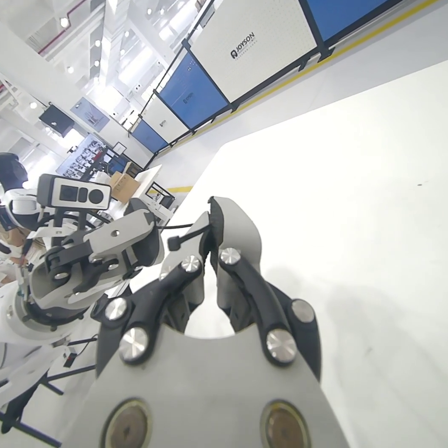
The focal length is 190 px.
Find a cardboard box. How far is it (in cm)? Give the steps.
Pixel: (123, 186)
Opposite edges: (114, 198), (128, 175)
Size in pixels = √((128 − 114)² + (198 − 175)²) = 27 px
True size ≈ 23.1 cm
Distance = focal length × true size ÷ size in pixels = 190 × 23.1 ÷ 27 = 162.6 cm
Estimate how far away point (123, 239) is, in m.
0.161
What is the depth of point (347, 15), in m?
1.617
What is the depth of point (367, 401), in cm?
15.0
